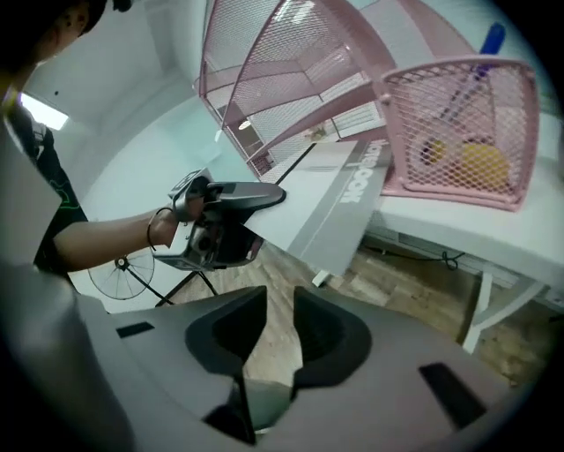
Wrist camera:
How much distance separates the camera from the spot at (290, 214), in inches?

roughly 5.5 in

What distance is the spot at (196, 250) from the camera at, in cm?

roughly 14.0 cm

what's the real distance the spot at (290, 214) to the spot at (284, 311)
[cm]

roughly 96.9 cm

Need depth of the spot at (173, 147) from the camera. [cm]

roughly 149.7 cm

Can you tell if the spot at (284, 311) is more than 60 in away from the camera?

no

